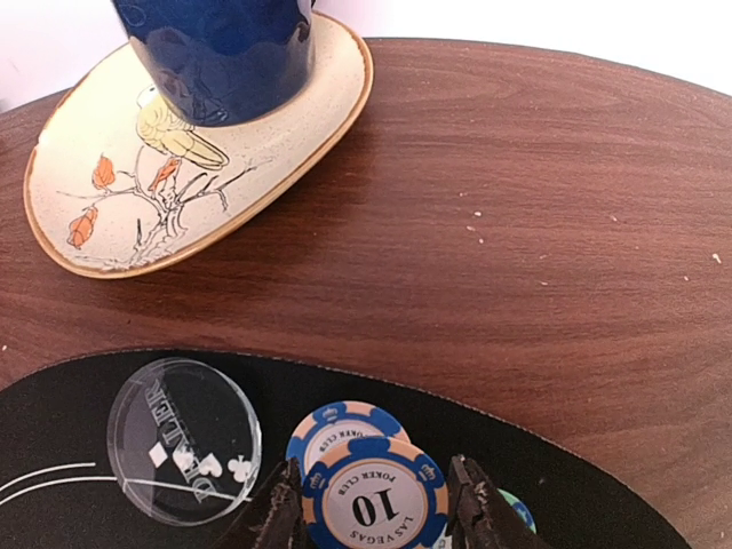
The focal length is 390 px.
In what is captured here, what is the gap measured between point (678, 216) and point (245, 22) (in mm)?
224

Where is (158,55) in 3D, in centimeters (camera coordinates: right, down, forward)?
(-8.8, -8.9, 12.6)

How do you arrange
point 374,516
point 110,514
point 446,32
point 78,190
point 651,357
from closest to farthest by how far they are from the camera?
point 374,516 < point 110,514 < point 651,357 < point 78,190 < point 446,32

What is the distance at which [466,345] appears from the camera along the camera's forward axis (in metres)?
0.137

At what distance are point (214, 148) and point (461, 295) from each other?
0.430 ft

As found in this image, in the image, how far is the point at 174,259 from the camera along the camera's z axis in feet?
0.409

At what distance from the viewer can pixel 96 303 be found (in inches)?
5.79

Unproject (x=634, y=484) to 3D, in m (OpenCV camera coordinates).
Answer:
(0.100, 0.081, 0.109)

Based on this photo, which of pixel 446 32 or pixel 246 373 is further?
pixel 446 32

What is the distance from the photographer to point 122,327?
14.2 cm

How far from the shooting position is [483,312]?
142 mm

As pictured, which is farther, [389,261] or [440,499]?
[389,261]

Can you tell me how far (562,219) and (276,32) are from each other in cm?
14.7

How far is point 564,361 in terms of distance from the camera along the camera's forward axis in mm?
132

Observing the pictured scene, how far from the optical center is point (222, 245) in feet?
0.516

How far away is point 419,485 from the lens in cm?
8.8

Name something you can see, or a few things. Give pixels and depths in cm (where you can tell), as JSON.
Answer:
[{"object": "clear round dealer disc", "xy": [183, 440]}, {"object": "dark blue mug", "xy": [216, 50], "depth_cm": 12.8}, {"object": "brown wooden table", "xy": [515, 229], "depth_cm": 15.7}, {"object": "round black felt mat", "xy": [57, 423], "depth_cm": 12.0}, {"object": "cream bird-painted plate", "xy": [114, 206], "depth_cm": 15.7}, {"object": "blue-and-cream striped poker chip", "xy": [372, 503], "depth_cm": 8.6}]

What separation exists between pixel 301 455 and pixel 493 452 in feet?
0.208
